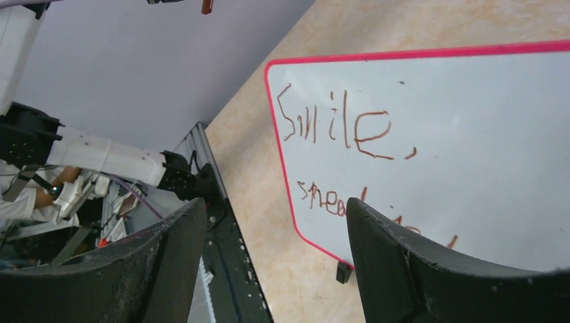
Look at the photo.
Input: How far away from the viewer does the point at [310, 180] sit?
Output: ~0.392 meters
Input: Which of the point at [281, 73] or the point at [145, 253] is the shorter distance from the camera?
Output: the point at [145, 253]
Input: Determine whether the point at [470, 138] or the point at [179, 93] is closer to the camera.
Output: the point at [470, 138]
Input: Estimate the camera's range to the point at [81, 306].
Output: ~0.056 meters
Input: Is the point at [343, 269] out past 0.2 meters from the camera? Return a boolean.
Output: true
